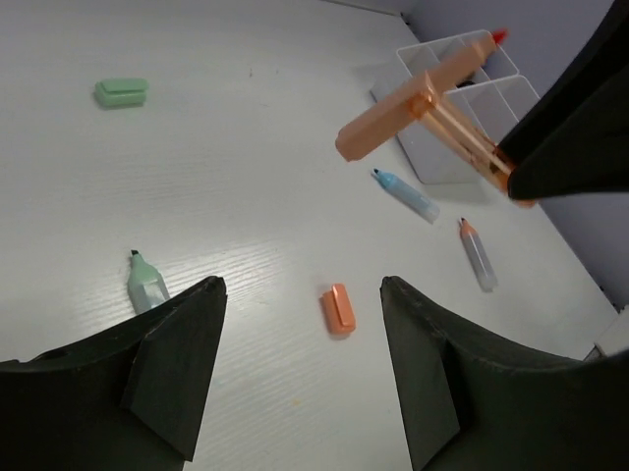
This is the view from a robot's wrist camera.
hmm, the pen at (389,182)... left of my hand or right? Tell me briefly.
For the pen at (389,182), it's right.
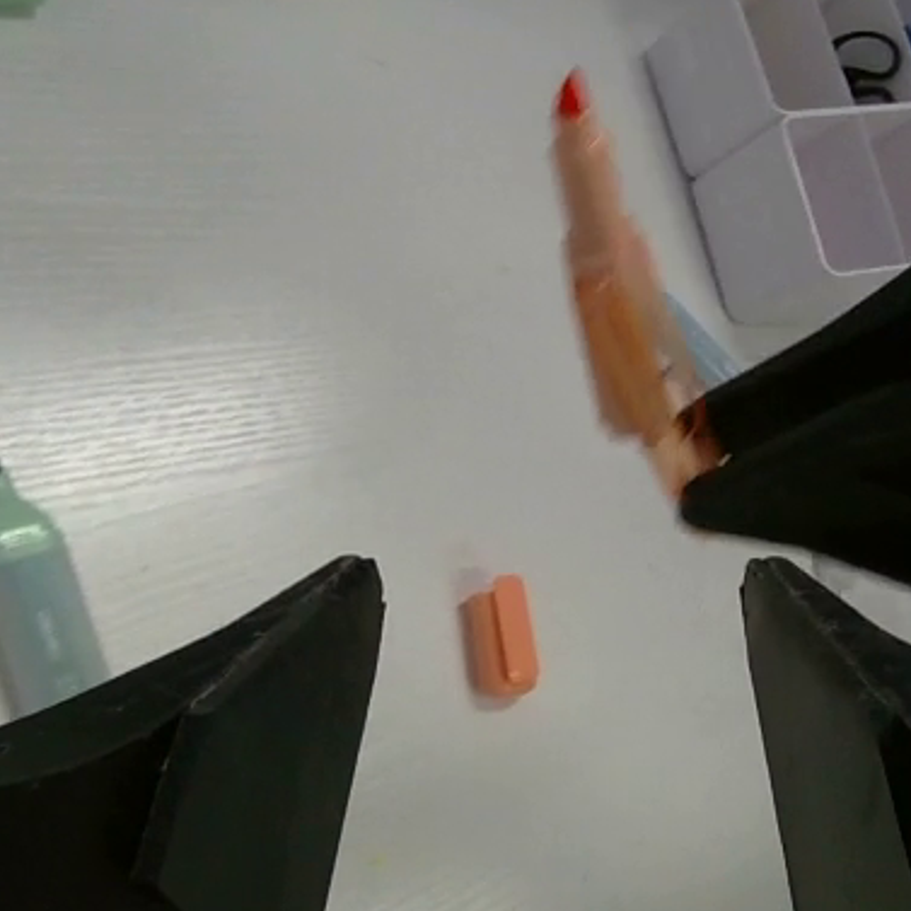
hmm, the white divided tray at (747,64)... left of my hand or right? Tell me briefly.
For the white divided tray at (747,64), it's right.
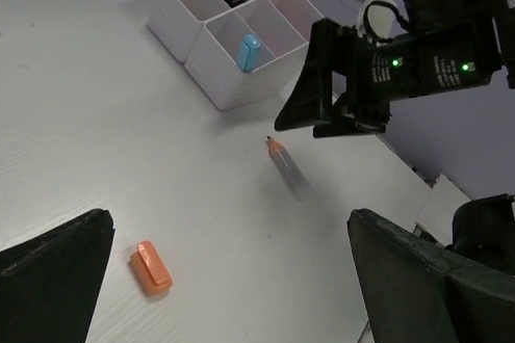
hmm, the blue eraser at (250,47)... left of my hand or right? Tell me briefly.
For the blue eraser at (250,47), it's right.
